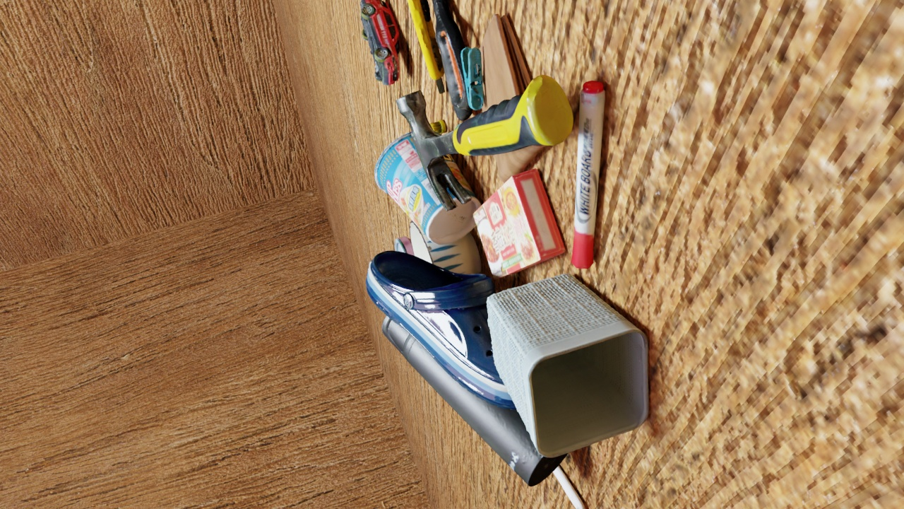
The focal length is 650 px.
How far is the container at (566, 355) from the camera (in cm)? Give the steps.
Opposite edges: (543, 279), (601, 440)
True size across the line of sight ≈ 13.3 cm
Size in pixels = sqrt((601 - 543)^2 + (440 - 279)^2) = 171 px
Depth = focal length * true size / size in pixels = 650 * 13.3 / 171 = 50.6 cm
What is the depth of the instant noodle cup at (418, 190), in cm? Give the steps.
Opposite edges: (383, 150), (467, 233)
True size across the line of sight ≈ 13.6 cm
Size in pixels = sqrt((467 - 383)^2 + (233 - 150)^2) = 118 px
Depth = focal length * true size / size in pixels = 650 * 13.6 / 118 = 74.9 cm
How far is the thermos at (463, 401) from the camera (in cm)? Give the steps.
Opposite edges: (383, 320), (551, 475)
True size across the line of sight ≈ 25.0 cm
Size in pixels = sqrt((551 - 383)^2 + (475 - 320)^2) = 229 px
Depth = focal length * true size / size in pixels = 650 * 25.0 / 229 = 71.0 cm
